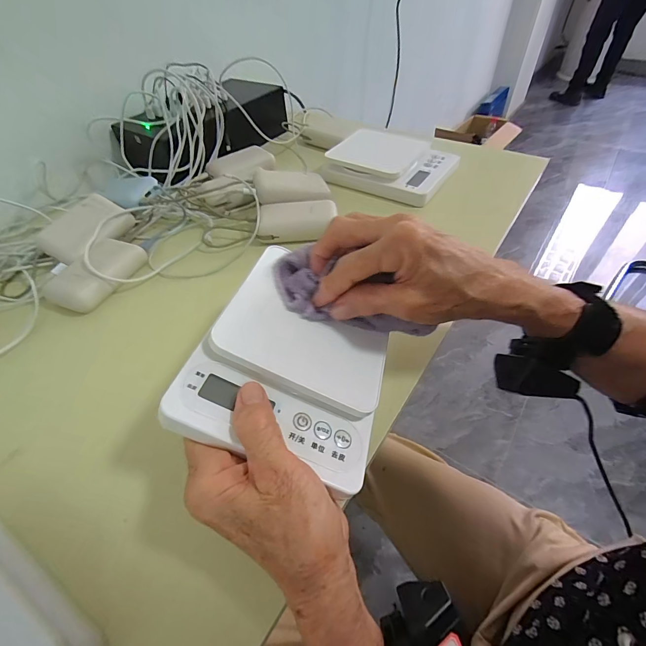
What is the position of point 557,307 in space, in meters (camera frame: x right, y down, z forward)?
(0.165, -0.011, 0.241)

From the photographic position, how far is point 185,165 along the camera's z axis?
0.53m

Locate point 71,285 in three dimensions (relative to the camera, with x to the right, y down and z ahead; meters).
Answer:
(-0.273, -0.041, 0.372)

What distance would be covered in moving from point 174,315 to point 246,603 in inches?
10.65

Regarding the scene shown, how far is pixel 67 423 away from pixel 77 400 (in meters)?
0.02

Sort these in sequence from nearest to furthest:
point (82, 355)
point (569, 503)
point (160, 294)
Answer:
1. point (82, 355)
2. point (160, 294)
3. point (569, 503)

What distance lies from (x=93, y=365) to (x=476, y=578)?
1.577 ft

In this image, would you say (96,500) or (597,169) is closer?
(96,500)

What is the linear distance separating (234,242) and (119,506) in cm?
30.8

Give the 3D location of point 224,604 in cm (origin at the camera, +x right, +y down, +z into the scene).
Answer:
(-5.9, 16.8, 20.5)

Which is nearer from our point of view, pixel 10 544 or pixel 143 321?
pixel 10 544

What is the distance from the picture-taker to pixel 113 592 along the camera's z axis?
0.21 metres

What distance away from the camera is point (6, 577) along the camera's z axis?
197 millimetres

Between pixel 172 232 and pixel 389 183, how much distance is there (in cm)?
30.7

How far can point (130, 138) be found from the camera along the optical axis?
0.56 m

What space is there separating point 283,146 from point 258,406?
56.2 centimetres

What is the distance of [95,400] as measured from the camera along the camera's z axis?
307mm

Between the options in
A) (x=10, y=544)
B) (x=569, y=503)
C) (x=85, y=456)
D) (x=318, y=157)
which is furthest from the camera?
(x=569, y=503)

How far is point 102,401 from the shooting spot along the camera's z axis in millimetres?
306

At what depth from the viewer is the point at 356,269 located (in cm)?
23.4

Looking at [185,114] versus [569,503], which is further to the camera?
[569,503]

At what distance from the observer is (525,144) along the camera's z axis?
2.21m

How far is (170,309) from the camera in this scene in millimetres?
379
